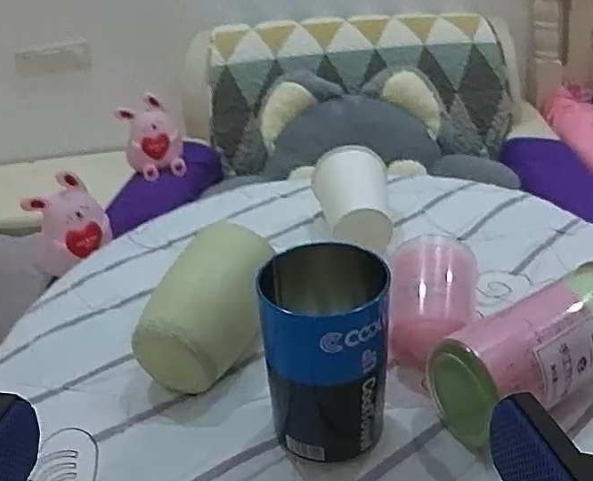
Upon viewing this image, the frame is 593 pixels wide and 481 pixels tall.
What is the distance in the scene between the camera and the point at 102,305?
0.430 m

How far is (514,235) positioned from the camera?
46.7 centimetres

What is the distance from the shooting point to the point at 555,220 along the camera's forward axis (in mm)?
482

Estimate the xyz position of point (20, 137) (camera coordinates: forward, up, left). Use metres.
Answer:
(1.464, 0.309, 0.816)

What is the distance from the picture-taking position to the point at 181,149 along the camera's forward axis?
104.7 centimetres

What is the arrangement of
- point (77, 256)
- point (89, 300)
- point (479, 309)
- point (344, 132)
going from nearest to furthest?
point (479, 309)
point (89, 300)
point (77, 256)
point (344, 132)

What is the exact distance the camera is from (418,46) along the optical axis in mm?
1103

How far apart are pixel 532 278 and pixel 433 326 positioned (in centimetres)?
14.4

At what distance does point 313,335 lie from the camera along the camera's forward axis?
23.8cm

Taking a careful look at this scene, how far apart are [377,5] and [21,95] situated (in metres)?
1.003

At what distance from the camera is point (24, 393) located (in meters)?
0.339

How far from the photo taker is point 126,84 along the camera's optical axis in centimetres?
135.3

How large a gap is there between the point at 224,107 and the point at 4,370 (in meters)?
0.879

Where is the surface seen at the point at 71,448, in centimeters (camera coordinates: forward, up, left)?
(29.7, -12.7, 13.5)

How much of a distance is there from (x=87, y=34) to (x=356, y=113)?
76.6 centimetres

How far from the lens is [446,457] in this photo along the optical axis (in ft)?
0.913

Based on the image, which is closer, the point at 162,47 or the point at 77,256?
the point at 77,256

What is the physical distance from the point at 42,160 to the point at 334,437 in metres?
1.479

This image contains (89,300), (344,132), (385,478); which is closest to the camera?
(385,478)

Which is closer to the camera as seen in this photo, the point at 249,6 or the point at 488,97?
the point at 488,97

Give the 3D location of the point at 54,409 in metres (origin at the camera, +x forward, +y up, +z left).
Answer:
(0.327, -0.113, 0.159)

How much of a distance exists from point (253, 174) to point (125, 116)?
0.286 m

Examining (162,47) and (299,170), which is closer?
(299,170)
